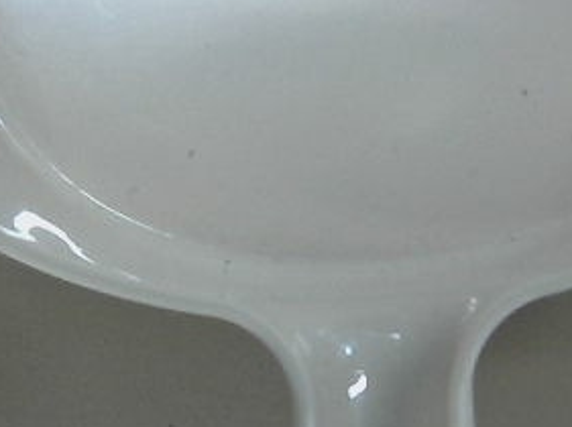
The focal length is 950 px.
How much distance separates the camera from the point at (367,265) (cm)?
Approximately 20.6 centimetres.
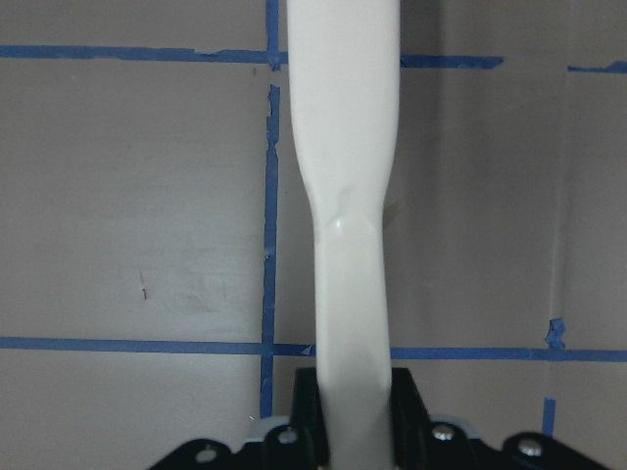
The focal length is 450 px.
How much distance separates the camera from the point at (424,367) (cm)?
Approximately 38.2 centimetres.
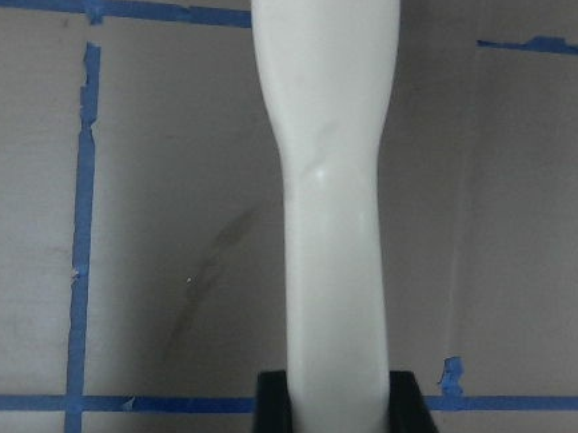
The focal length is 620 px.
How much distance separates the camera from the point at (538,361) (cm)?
Approximately 42.3 centimetres.
